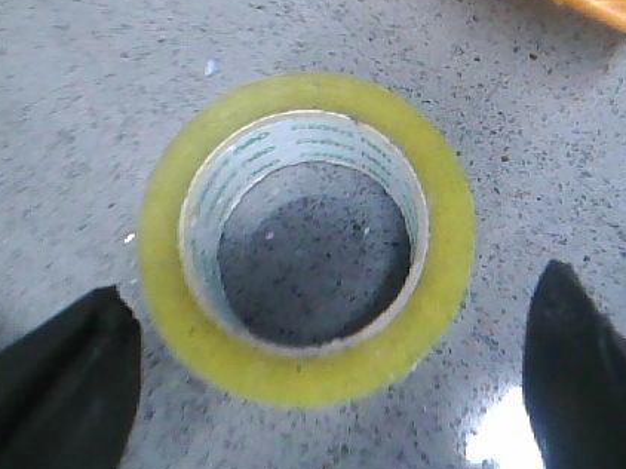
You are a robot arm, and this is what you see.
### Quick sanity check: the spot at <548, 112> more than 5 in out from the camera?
Yep

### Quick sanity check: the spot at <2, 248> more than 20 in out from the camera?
Nope

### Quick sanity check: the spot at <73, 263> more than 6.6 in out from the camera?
Yep

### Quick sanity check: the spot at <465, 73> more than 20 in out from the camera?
Nope

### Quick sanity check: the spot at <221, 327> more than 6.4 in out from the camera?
Yep

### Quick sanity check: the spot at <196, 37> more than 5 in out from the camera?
Yep

